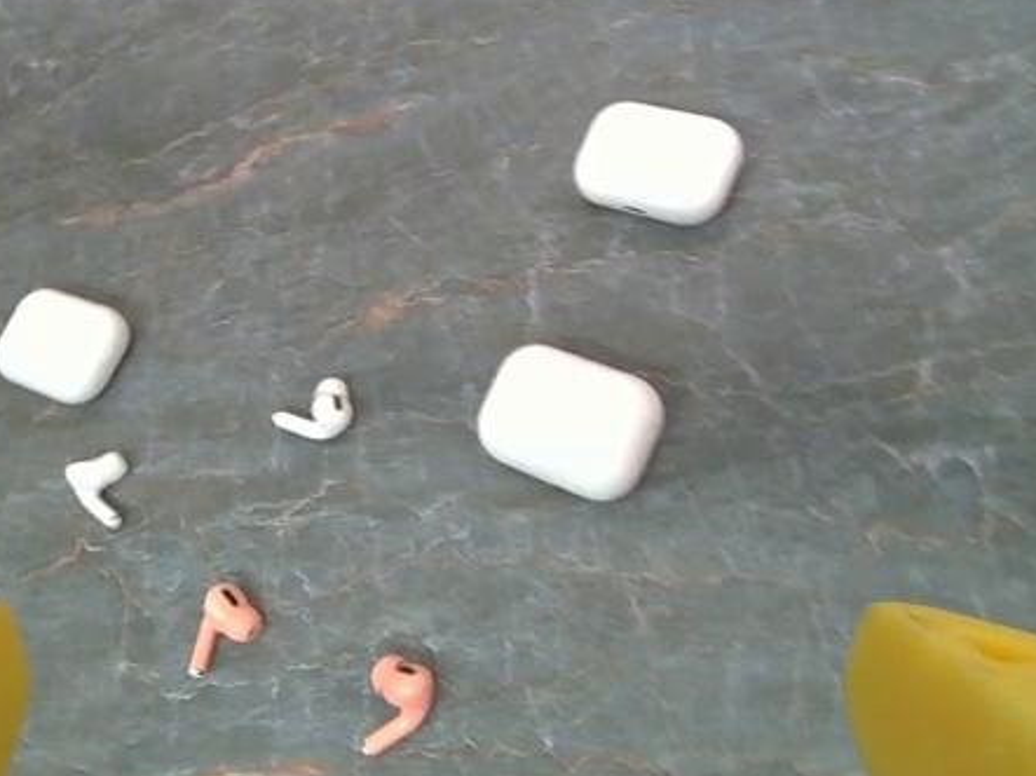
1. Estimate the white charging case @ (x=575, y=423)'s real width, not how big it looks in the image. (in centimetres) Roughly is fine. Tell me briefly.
Measured across, the white charging case @ (x=575, y=423) comes to 6 centimetres.
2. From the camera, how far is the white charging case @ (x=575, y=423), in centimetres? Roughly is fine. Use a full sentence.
From the viewpoint of this photo, the white charging case @ (x=575, y=423) is 31 centimetres away.
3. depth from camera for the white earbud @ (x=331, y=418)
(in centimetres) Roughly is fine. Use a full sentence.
Looking through the camera, the white earbud @ (x=331, y=418) is about 34 centimetres away.
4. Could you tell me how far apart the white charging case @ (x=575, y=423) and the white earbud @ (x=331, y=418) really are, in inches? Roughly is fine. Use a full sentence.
The white earbud @ (x=331, y=418) lies at a distance from the white charging case @ (x=575, y=423) of about 4 inches.
